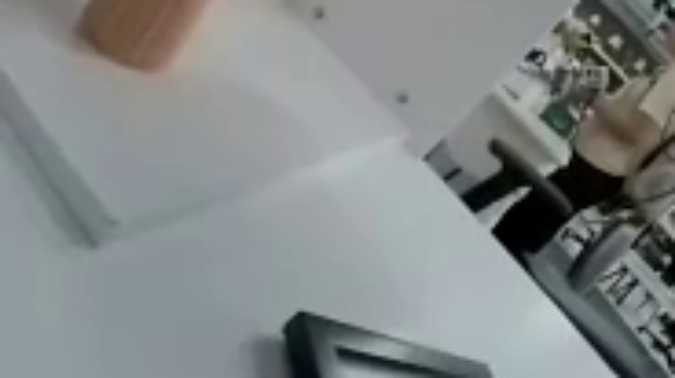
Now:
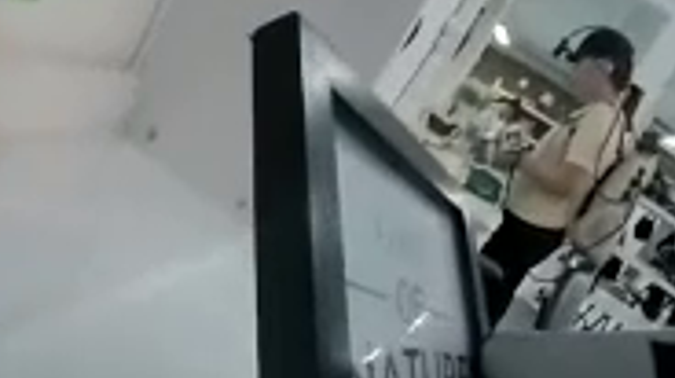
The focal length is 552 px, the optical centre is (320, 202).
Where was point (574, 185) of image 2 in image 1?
[641, 136]
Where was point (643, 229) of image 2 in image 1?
out of view
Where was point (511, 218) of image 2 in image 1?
[578, 157]
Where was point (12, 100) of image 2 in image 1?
out of view
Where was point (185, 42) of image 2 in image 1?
out of view
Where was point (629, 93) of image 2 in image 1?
out of view
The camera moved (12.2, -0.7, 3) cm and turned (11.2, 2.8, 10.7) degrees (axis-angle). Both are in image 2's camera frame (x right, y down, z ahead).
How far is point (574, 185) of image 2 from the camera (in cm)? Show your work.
Same point in image 1: (641, 136)
Lens distortion: too large to triangulate
Depth by eye ≈ 176.1 cm
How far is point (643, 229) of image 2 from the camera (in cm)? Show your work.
Same point in image 1: out of view, so can't triangulate
Depth by eye ≈ 366.2 cm
